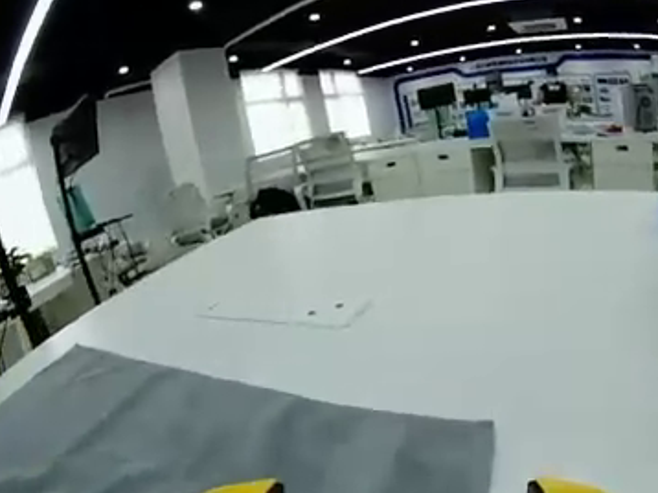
* **distance the spot at pixel (116, 302) to the spot at pixel (423, 492) (feet):** 2.8
* **real distance the spot at pixel (548, 19) to the spot at pixel (370, 116) (feet):** 11.5
* **estimated depth of the spot at pixel (370, 116) (feet):** 21.5
* **lens-to-spot at pixel (177, 195) distance (feet):** 11.9
